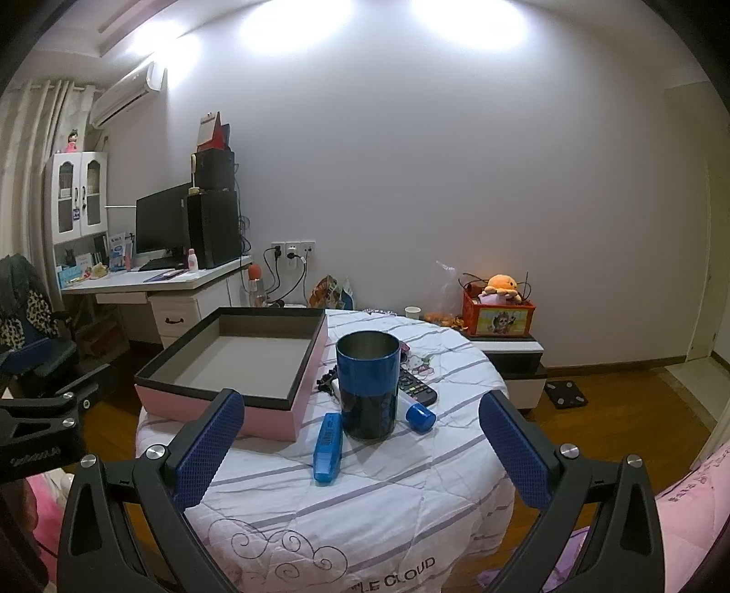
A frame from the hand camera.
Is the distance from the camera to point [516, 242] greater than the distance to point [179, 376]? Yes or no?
yes

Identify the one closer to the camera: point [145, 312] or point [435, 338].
point [435, 338]

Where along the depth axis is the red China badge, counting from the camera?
This image doesn't seem to have a red China badge in it.

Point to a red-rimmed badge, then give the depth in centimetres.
I'd need a view that shows the red-rimmed badge, and this one doesn't.

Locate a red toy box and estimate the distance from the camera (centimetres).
[497, 317], 118.3 centimeters

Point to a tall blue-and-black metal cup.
[367, 384]

